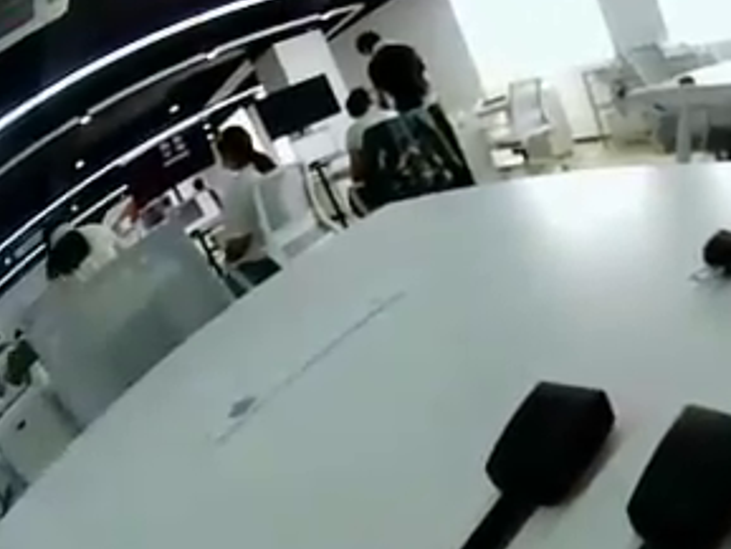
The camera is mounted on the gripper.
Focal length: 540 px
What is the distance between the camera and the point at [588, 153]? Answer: About 13.6 feet
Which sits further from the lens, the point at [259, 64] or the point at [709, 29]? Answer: The point at [259, 64]
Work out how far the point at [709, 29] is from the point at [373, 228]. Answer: About 12.5 feet
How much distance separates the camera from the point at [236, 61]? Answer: About 20.0 feet
